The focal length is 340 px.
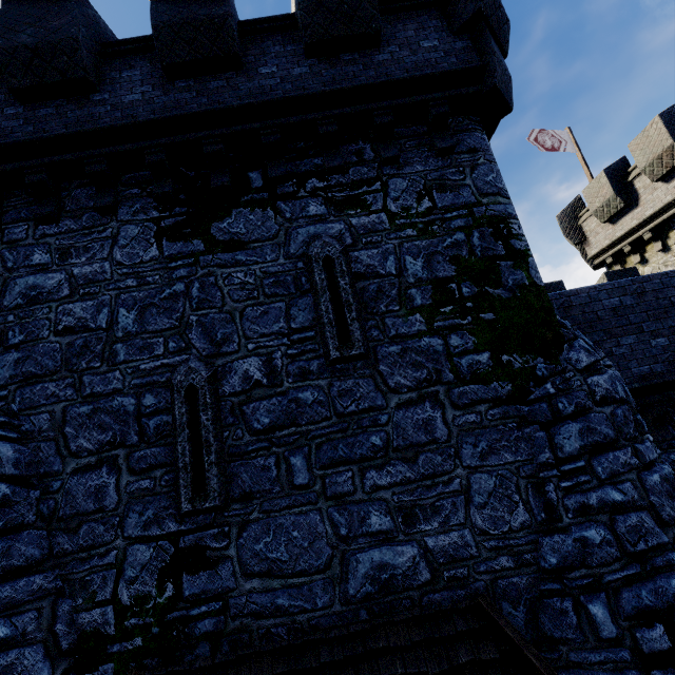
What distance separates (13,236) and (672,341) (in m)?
13.7

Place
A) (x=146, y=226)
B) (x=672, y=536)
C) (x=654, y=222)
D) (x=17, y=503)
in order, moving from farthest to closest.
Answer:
(x=654, y=222)
(x=146, y=226)
(x=17, y=503)
(x=672, y=536)

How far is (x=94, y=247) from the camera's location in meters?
5.69

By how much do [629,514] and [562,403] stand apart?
1.49m

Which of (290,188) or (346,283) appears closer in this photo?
(346,283)

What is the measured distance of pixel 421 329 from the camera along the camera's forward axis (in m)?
5.22

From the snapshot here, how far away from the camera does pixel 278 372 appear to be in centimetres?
508

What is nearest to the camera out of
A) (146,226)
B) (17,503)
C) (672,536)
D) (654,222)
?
(672,536)

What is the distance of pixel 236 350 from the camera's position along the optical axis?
5.18 metres

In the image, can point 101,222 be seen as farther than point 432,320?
Yes

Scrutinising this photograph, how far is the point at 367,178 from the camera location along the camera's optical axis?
5.97 meters

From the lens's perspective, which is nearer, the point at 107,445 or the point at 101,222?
the point at 107,445

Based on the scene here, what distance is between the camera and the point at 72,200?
594 centimetres

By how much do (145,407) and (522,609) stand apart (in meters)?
5.72

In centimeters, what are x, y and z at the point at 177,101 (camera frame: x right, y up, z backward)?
(-278, 410, -588)

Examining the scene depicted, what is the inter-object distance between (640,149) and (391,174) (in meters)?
12.7

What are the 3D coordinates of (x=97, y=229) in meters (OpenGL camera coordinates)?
(-4.11, 1.85, -5.78)

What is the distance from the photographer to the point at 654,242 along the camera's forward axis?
44.1 ft

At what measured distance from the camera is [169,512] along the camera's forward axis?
4.59 meters

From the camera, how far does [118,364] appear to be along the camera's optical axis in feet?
16.9

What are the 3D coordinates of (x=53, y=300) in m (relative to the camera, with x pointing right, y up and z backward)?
(-4.59, 0.60, -5.45)

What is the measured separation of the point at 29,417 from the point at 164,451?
2.12 metres

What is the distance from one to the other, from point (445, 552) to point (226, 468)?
3.14 m
